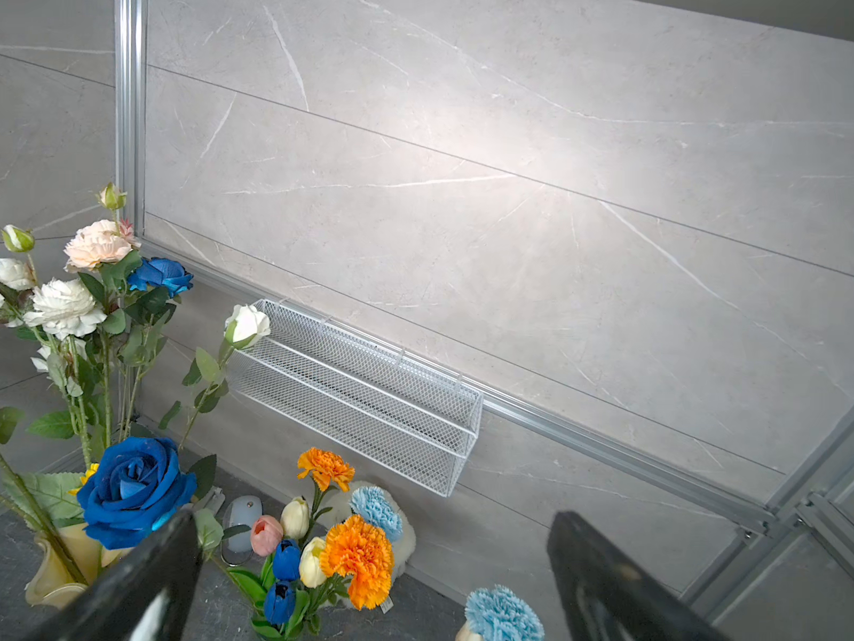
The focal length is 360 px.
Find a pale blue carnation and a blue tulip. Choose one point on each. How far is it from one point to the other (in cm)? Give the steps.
Pale blue carnation: at (501, 617), depth ≈ 33.5 cm
Blue tulip: at (288, 553), depth ≈ 38.3 cm
Difference in the image plane ≈ 21.4 cm
Depth difference = 38.3 − 33.5 = 4.8 cm
Distance = √(difference in the image plane² + depth difference²) = √(21.4² + 4.8²) = 21.9 cm
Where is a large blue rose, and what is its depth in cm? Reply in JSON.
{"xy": [139, 486], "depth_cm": 24.8}
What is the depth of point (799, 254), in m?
0.424
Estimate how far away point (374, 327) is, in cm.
64.5
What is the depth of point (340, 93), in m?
0.547
